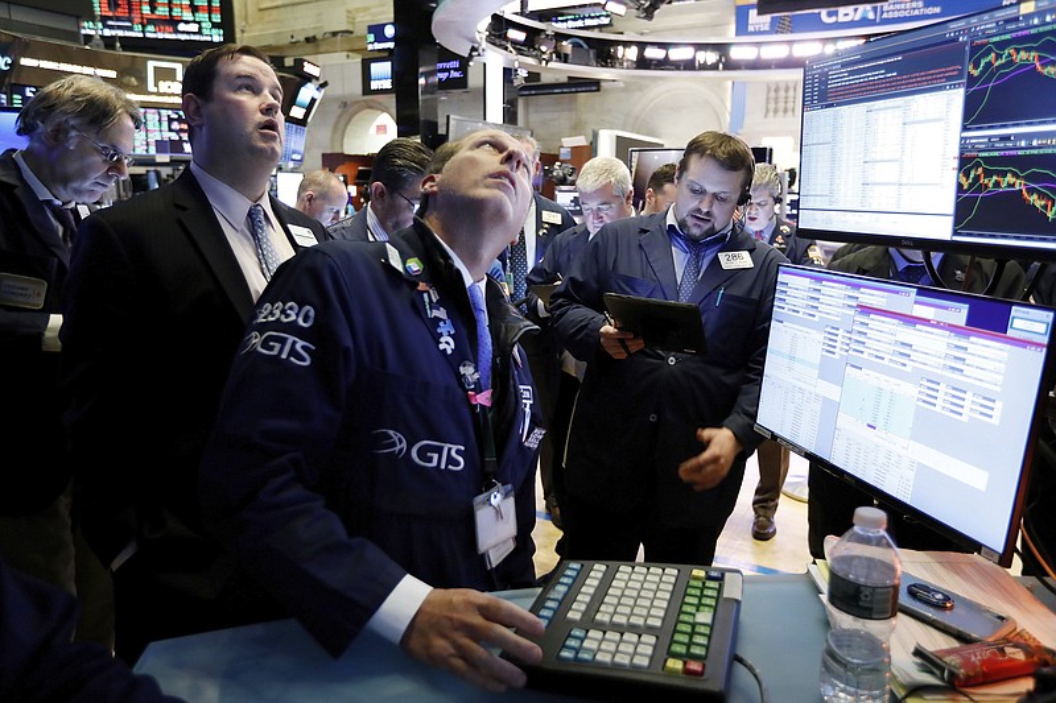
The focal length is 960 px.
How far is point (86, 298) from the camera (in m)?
1.423
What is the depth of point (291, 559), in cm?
103.3
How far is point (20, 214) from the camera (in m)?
1.935
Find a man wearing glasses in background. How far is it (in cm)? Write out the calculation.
Location: (388, 193)
Edge pixels: (358, 240), (420, 143)
Apparent span = sqrt((420 - 358)^2 + (240 - 143)^2) = 115 px
True span ≈ 32.3 cm
Depth = focal length * true span / apparent span = 960 * 32.3 / 115 = 269.6 cm
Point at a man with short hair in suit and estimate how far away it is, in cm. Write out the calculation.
Location: (173, 351)
Edge pixels: (126, 657), (226, 45)
Apparent span = sqrt((226 - 126)^2 + (657 - 45)^2) = 620 px
True span ≈ 92.8 cm
Depth = focal length * true span / apparent span = 960 * 92.8 / 620 = 143.7 cm
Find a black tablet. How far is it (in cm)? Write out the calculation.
Location: (659, 322)
Edge pixels: (605, 302), (704, 339)
Apparent span = sqrt((704 - 605)^2 + (339 - 302)^2) = 106 px
True span ≈ 19.0 cm
Depth = focal length * true span / apparent span = 960 * 19.0 / 106 = 172.1 cm
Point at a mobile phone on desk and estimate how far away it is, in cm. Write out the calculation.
Location: (952, 611)
Edge pixels: (899, 590), (1010, 633)
Apparent span = sqrt((1010 - 899)^2 + (633 - 590)^2) = 119 px
True span ≈ 14.0 cm
Depth = focal length * true span / apparent span = 960 * 14.0 / 119 = 112.9 cm
